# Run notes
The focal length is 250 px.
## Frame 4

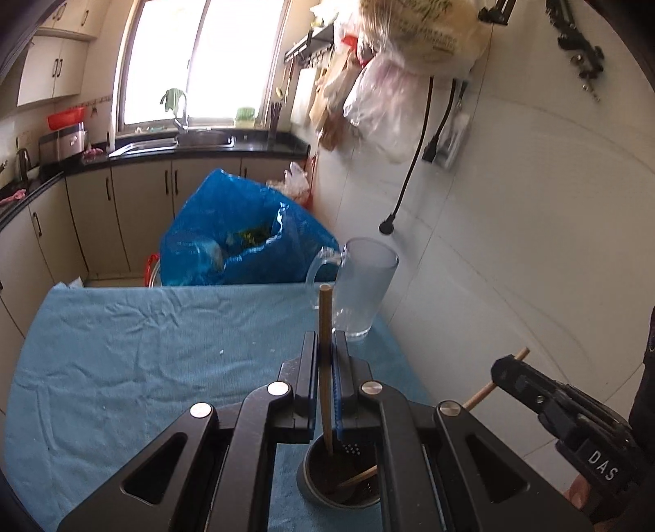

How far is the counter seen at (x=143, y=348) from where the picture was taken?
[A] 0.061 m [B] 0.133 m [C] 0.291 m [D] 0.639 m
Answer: [C]
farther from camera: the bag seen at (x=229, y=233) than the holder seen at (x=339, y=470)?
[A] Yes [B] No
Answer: [A]
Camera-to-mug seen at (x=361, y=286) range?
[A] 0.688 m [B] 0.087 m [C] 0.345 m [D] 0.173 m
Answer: [C]
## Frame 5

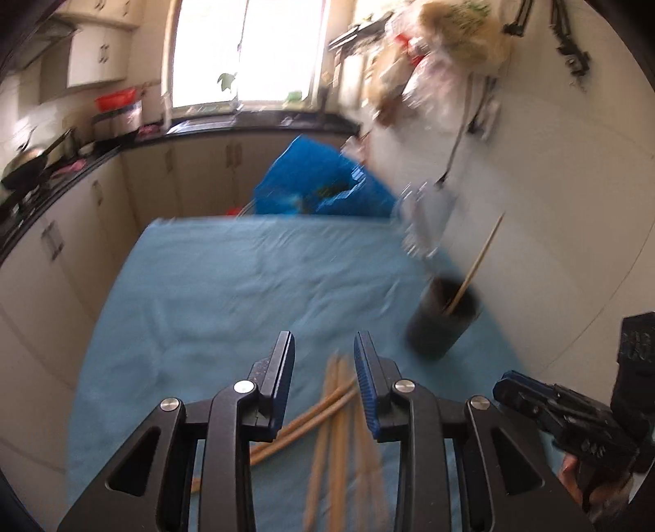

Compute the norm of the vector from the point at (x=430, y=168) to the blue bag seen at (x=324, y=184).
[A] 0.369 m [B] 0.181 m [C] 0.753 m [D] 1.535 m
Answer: [A]
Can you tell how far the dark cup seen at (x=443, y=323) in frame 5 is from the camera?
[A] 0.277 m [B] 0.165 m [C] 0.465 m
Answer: [A]
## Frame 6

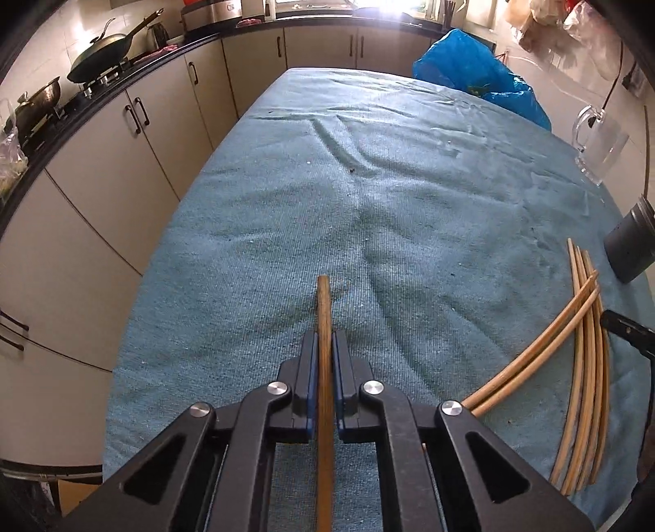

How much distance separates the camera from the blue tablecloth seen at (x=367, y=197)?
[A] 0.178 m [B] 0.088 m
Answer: [A]
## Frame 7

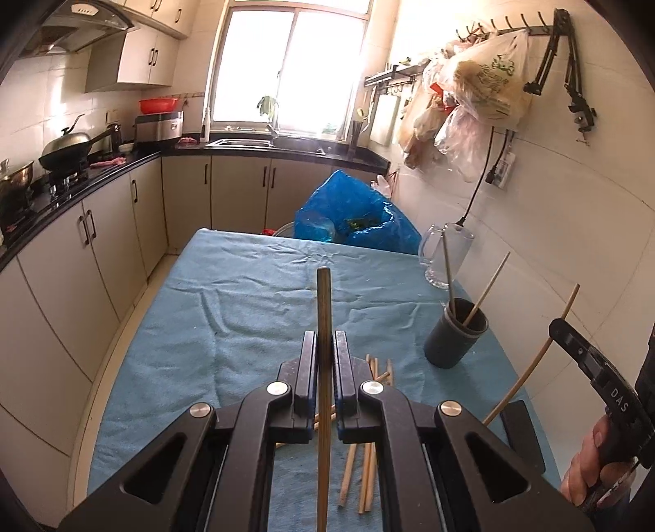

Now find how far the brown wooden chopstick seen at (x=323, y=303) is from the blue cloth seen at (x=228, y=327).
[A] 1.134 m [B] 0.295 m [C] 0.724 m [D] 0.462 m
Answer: [B]
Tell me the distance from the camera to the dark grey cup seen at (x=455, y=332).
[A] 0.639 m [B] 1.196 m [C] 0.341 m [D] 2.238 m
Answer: [C]
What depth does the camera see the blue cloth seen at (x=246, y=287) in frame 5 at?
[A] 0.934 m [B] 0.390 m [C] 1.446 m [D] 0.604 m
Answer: [B]
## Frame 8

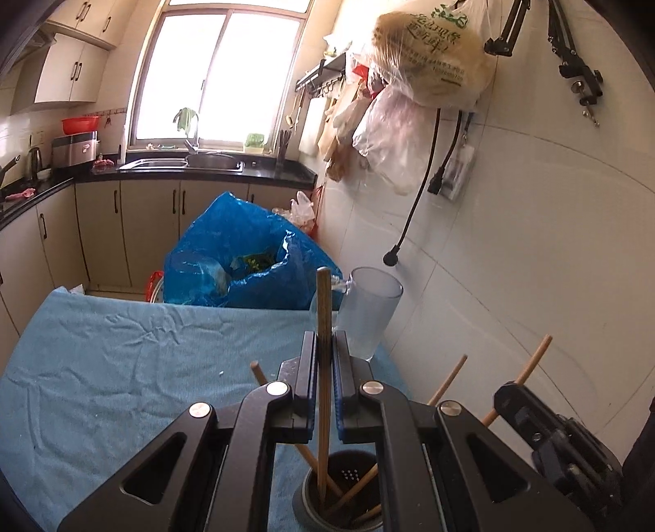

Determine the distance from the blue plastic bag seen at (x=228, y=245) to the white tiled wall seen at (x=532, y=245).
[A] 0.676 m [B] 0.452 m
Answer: [A]
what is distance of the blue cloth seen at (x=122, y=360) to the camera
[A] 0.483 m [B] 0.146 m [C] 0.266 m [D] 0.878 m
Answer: [C]
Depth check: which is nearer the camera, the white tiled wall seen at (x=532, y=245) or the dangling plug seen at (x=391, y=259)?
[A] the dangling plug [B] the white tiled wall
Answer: [B]
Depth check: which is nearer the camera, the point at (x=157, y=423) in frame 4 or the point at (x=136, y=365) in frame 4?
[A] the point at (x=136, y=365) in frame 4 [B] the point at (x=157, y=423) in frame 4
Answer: [B]
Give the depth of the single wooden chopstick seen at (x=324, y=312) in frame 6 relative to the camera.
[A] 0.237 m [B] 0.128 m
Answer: [B]
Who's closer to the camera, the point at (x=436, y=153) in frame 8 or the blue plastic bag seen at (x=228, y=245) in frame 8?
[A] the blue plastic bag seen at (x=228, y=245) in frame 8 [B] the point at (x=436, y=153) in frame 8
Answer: [B]
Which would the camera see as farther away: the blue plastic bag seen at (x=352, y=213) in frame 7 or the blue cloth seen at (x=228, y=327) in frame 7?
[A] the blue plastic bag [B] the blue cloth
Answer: [A]
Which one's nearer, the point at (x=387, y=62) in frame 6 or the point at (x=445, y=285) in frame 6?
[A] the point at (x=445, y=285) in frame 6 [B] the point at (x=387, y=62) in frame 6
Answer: [A]
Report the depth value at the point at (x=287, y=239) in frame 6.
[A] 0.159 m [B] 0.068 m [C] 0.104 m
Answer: [A]
